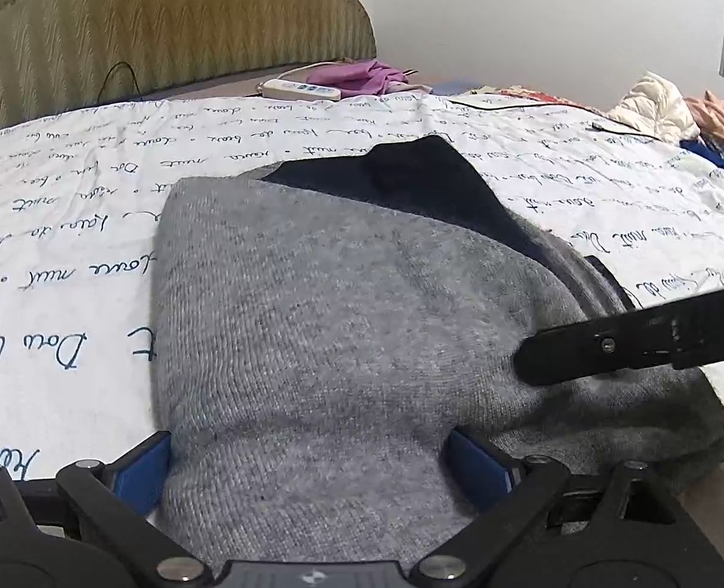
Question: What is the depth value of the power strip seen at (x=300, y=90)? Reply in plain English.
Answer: Close to 0.894 m.

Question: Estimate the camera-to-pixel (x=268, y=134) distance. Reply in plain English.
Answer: Looks like 0.464 m.

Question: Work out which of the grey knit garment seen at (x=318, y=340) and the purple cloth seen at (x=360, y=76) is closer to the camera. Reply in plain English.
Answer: The grey knit garment, I think.

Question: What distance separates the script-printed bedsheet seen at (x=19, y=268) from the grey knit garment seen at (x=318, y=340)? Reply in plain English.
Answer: About 0.216 m.

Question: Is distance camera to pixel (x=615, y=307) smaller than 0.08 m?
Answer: No.

